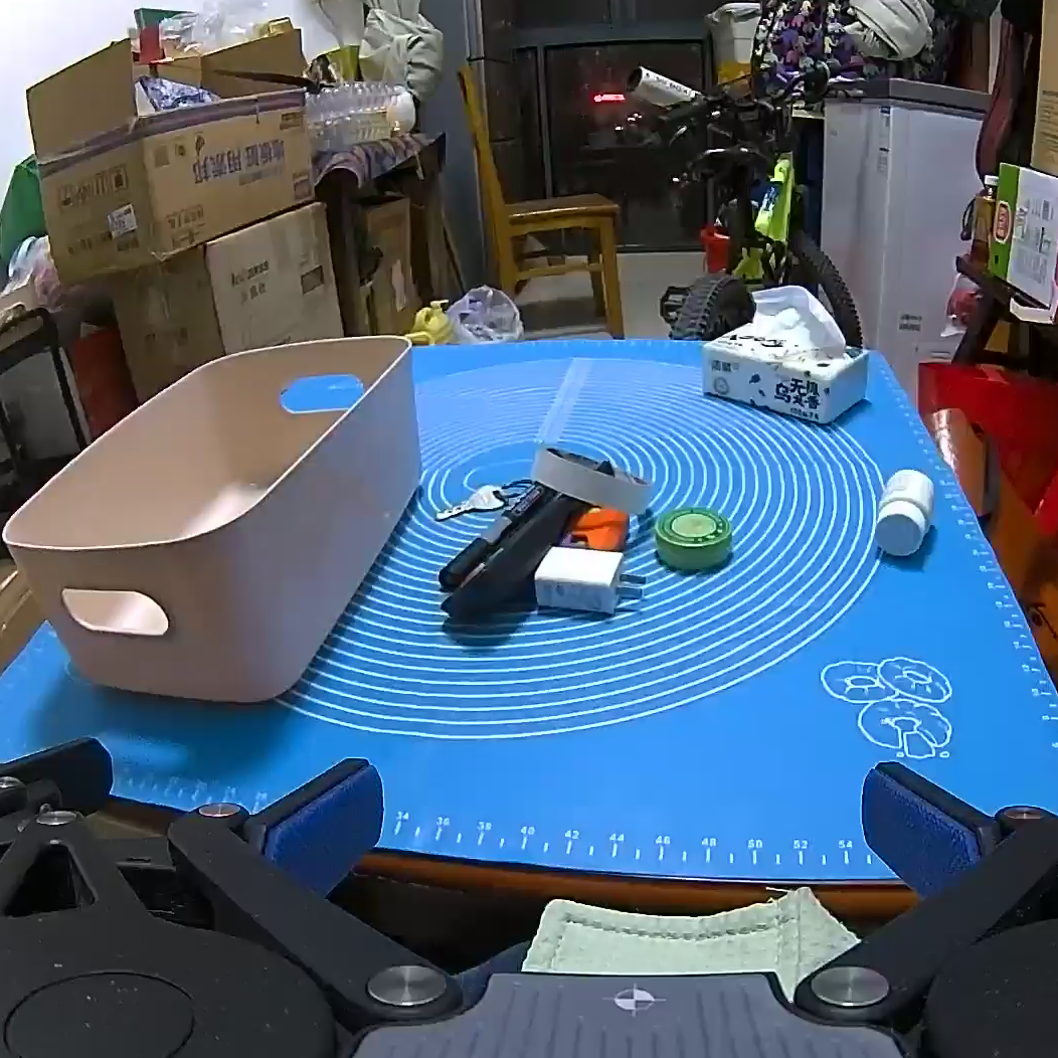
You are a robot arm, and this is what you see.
Of the tissue box and the black marker, which has the smaller depth? Answer in a sentence. -> Checking the tissue box against the black marker, the one with less depth is the black marker.
Not the length, the width: how wide is the white charger (cm)? Answer in a sentence. -> The span of the white charger from edge to edge is 5.0 cm.
Depth to the white tape roll, please. (Unit: cm) Answer in a sentence. -> The white tape roll appears at a camera distance of 47.8 cm.
Which is at a greater distance from the camera, the white bottle or the empty beige bin? Answer in a sentence. -> Comparing the empty beige bin and the white bottle, the more distant object is the white bottle.
Would you mind estimating how wide the green round tin is (cm)? Answer in a sentence. -> Measured across, the green round tin comes to 4.8 cm.
For this image, determine the depth of the blue mat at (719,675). (Unit: cm) Answer in a sentence. -> In this image, the depth of the blue mat is roughly 39.6 cm.
